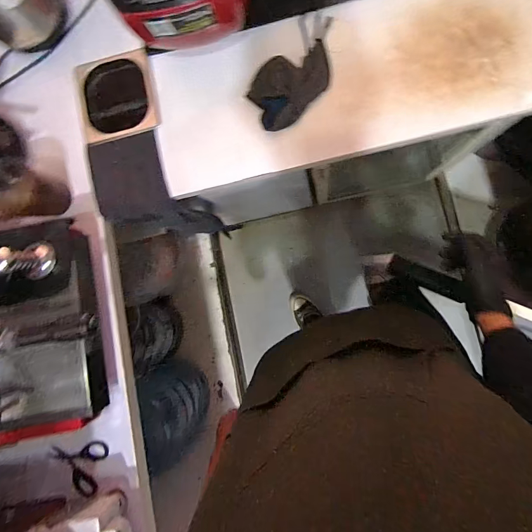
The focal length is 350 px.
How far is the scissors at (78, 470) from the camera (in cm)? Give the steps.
Edge pixels: (89, 441), (89, 498)
Real size across the line of sight ≈ 10.0 cm
Size in the image = 498 − 441 = 57 px
Distance = focal length × real size ÷ size in the image = 350 × 10.0 ÷ 57 = 61.4 cm
